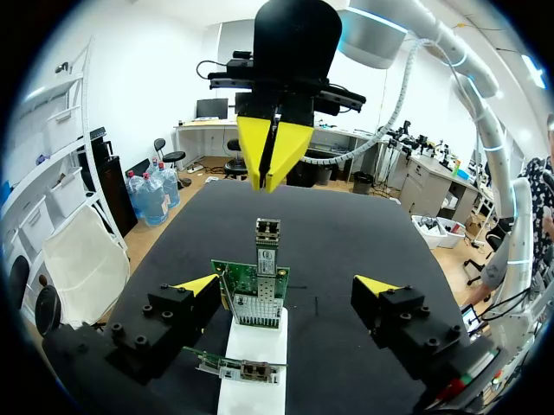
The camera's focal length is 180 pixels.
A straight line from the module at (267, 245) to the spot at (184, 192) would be 2.26 meters long.
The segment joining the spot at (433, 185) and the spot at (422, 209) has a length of 0.29 meters.
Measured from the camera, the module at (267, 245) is 0.13 meters away.
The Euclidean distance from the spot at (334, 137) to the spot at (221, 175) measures 1.77 meters.
